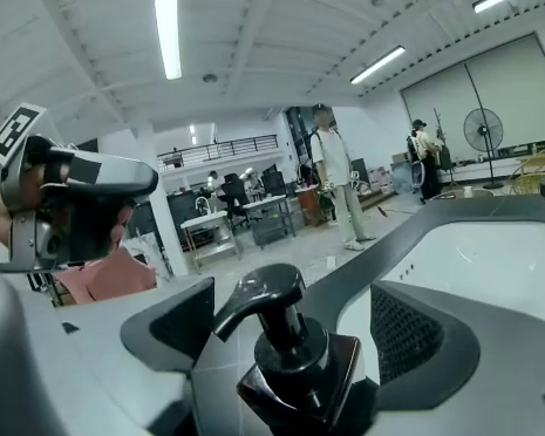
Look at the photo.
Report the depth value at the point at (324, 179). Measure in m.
~1.81 m
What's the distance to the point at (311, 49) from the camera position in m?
~1.96 m
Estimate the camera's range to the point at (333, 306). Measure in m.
~0.24 m
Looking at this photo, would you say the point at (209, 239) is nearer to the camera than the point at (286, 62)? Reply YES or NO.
NO
